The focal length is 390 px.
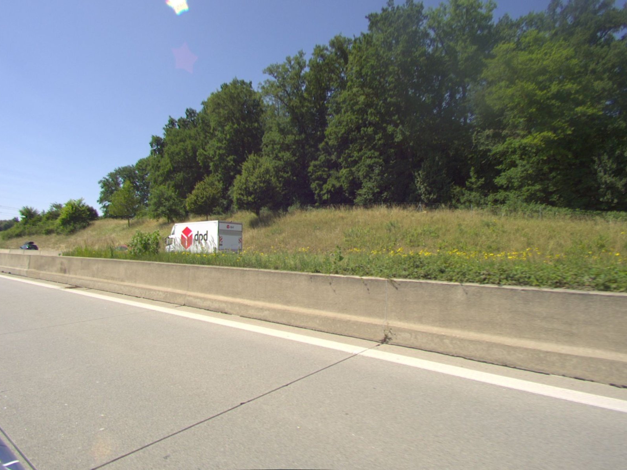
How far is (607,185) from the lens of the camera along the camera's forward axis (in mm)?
37594

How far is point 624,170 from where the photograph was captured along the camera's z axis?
123 feet

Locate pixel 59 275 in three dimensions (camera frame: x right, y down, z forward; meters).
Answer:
(-9.13, 1.43, 13.53)

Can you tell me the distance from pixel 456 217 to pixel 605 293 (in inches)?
1281

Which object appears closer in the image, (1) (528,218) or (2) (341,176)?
(1) (528,218)

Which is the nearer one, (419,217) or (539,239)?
(539,239)

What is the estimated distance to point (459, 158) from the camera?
51.7m

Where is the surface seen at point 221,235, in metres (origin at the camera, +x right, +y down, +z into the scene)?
(-7.09, 0.02, 29.87)

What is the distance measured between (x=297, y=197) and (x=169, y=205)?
866 inches

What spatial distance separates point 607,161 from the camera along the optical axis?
124 feet

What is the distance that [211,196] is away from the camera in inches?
2289

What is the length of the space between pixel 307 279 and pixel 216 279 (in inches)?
95.7

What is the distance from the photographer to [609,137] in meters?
40.0

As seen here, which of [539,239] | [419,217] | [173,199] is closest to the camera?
[539,239]

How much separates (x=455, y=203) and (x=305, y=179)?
28821 mm

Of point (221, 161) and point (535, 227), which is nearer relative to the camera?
point (535, 227)

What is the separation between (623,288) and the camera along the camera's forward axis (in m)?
4.26

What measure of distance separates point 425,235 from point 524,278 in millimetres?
28926

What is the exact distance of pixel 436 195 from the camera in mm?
46562

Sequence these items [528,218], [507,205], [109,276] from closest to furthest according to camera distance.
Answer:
[109,276] → [528,218] → [507,205]

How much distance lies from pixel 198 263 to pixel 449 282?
19.4ft

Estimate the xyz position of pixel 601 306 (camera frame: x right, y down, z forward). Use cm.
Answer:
(302, 73, 432)

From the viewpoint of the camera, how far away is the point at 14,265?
1713 cm
